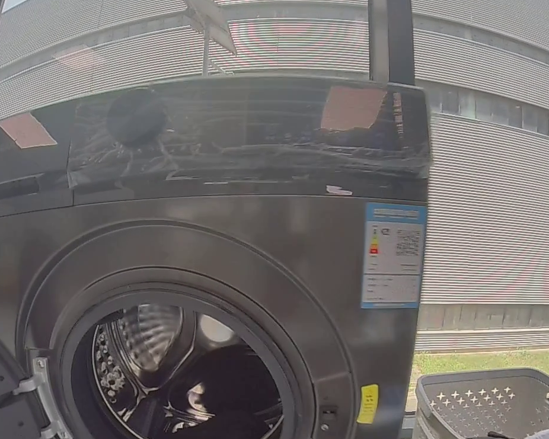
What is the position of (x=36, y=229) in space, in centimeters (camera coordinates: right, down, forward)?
(-27.9, -0.3, 32.0)

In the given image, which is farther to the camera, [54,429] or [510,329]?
[510,329]

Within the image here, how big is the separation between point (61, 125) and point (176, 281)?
220 millimetres

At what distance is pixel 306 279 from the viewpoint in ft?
1.02

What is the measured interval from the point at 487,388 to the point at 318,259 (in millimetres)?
690

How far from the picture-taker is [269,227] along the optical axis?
0.31 metres

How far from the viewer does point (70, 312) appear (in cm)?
32.2

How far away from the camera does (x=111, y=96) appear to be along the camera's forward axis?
1.049 feet

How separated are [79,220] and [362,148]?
30.7cm

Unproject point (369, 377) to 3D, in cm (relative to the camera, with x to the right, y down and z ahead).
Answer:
(10.9, 17.9, 31.1)

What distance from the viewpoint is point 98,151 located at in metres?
0.31

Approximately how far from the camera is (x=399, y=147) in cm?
30.5

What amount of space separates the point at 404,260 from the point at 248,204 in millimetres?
173

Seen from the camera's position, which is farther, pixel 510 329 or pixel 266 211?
pixel 510 329

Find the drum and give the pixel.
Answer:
(183, 388)

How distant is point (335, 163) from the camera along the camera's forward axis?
30.0 cm

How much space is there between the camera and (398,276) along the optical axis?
0.31m
